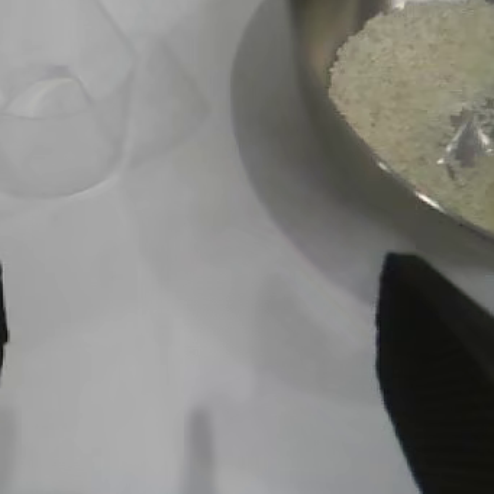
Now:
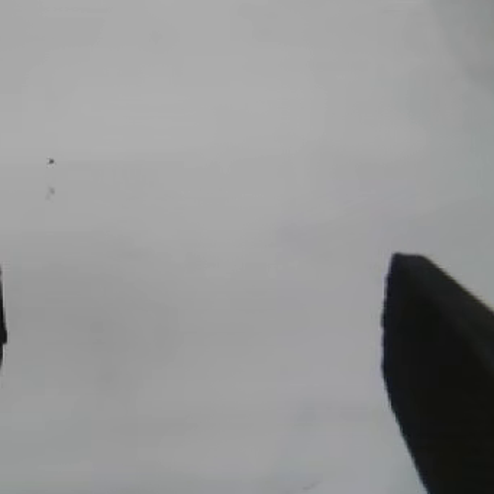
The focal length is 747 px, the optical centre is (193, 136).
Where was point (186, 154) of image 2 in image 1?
out of view
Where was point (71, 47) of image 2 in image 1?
out of view
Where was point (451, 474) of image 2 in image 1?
on the gripper
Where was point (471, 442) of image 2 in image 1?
on the gripper
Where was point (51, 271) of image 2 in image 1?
out of view
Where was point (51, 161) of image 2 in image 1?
out of view
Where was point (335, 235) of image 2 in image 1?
out of view
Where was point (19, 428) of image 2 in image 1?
out of view
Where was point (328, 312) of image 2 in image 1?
out of view
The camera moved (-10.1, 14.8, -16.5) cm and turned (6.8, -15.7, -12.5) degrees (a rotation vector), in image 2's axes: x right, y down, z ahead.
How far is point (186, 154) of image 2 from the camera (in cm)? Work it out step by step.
Match in image 1: out of view, so can't triangulate
Estimated depth ≈ 41.6 cm
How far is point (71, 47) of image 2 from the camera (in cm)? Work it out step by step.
Match in image 1: out of view, so can't triangulate
Estimated depth ≈ 46.5 cm
